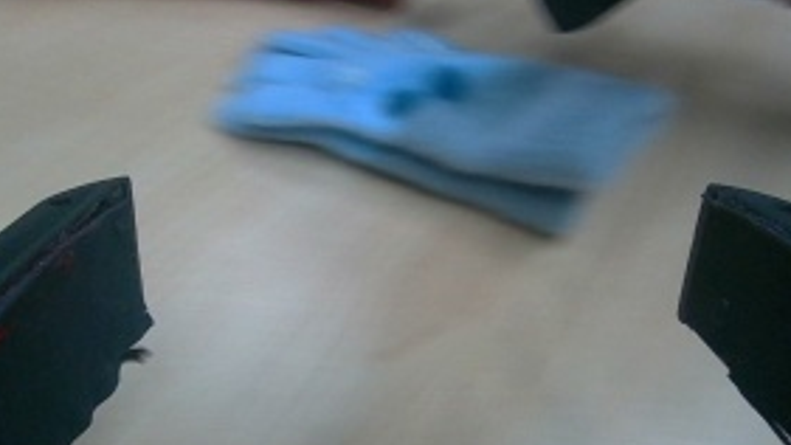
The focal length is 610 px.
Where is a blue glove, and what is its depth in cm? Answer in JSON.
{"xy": [448, 116], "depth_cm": 19.2}
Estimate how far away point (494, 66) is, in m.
0.206
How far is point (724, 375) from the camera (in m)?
0.154
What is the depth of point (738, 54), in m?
0.298
